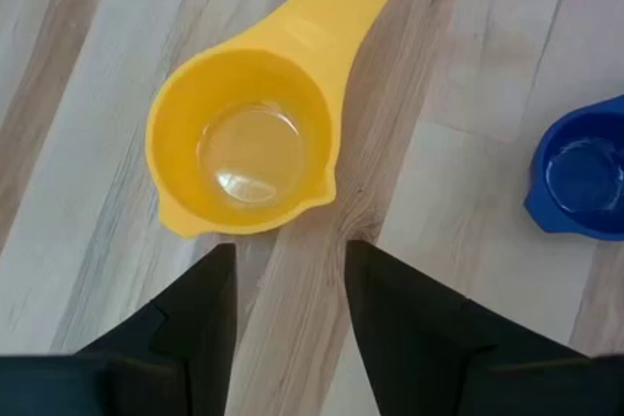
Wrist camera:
Which one's closer to the fingers, the yellow measuring cup at 243,138 or the blue cup at 621,153? Reply in plain English.
Closest is the yellow measuring cup.
